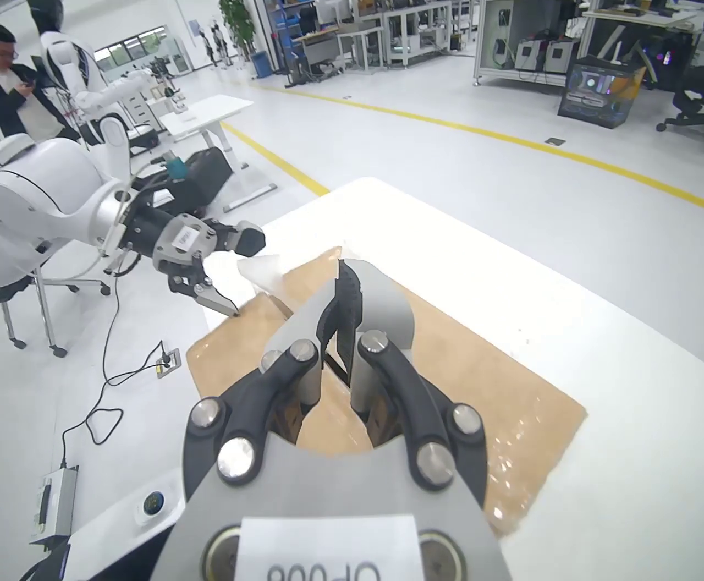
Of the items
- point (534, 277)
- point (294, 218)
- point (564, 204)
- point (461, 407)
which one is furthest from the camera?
point (564, 204)

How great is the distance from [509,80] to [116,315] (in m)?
4.376

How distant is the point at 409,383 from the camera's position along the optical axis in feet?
0.243

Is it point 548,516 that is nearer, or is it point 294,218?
point 548,516

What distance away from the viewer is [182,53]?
203.06 inches

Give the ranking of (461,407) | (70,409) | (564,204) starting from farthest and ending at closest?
1. (564,204)
2. (70,409)
3. (461,407)

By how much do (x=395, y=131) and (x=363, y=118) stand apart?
2.001 ft

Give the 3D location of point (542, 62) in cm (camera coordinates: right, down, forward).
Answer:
(200.2, -213.6, 230.2)

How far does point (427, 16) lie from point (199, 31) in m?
4.544

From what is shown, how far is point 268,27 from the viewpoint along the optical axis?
4.466 meters

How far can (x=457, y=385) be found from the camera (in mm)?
219

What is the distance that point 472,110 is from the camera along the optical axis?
2.463 m

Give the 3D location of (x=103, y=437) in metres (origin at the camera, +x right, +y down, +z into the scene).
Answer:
(-0.984, 0.654, 1.044)

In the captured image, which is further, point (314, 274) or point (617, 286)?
point (617, 286)

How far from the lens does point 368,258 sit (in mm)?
579

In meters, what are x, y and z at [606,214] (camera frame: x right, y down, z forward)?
(1.443, -0.358, 1.285)

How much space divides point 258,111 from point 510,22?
10.980 feet

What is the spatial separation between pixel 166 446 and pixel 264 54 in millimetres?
6413

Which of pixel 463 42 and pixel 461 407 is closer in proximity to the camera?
pixel 461 407

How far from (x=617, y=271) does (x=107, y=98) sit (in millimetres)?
2702

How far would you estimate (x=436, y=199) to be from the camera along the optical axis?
166.9cm

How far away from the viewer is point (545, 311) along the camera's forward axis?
0.411 meters

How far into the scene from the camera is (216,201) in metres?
2.265
